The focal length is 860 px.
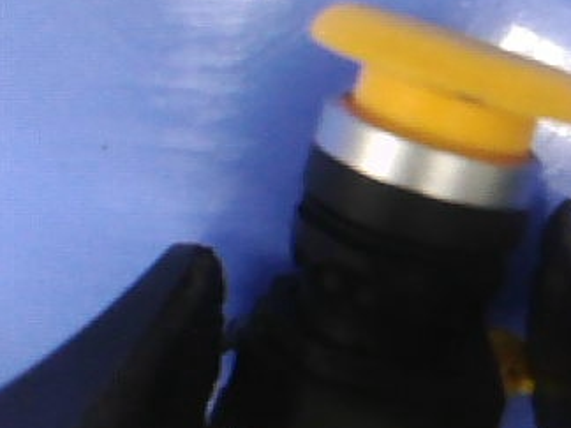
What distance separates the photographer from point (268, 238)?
0.132m

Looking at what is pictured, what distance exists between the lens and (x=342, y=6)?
0.113m

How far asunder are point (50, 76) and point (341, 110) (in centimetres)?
4.8

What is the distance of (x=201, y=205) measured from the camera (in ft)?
0.433

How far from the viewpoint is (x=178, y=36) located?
0.418ft

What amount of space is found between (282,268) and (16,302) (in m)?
0.040

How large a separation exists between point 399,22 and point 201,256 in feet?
0.130

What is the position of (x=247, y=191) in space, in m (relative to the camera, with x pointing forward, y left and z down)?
(0.131, 0.006, -0.003)

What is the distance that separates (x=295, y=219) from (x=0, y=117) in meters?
0.050

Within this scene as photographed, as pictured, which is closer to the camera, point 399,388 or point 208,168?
point 399,388

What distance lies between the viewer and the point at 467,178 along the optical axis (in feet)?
0.338

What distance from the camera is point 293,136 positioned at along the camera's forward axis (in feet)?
0.420

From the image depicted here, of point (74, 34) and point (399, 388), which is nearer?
point (399, 388)

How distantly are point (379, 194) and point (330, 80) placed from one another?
2.8cm

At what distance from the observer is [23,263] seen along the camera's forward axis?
0.450 feet

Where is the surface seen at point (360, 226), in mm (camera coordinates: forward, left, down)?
(106, -9, 2)

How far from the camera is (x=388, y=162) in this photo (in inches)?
4.07

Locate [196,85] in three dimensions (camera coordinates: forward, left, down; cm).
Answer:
(12.8, 1.3, -1.9)

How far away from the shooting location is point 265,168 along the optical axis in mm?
130

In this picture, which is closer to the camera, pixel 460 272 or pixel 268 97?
pixel 460 272
